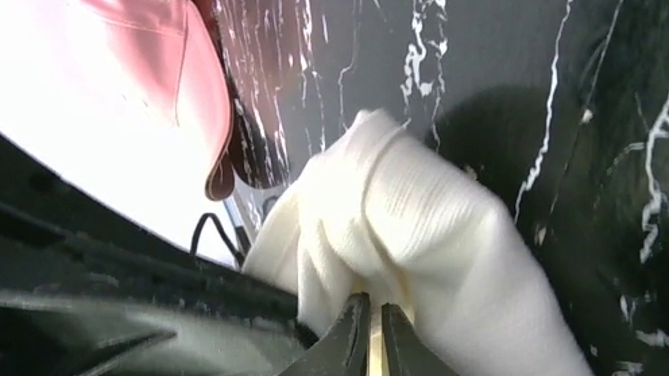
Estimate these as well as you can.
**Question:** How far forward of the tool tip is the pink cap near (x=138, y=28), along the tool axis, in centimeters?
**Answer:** 34.1 cm.

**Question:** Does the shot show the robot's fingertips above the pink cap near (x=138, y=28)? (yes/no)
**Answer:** No.

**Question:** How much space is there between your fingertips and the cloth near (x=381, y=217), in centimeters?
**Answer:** I'd put it at 3.4 cm.

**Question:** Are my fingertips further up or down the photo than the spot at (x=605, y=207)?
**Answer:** The fingertips are further down in the photo.

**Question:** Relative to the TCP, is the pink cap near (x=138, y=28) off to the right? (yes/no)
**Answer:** No

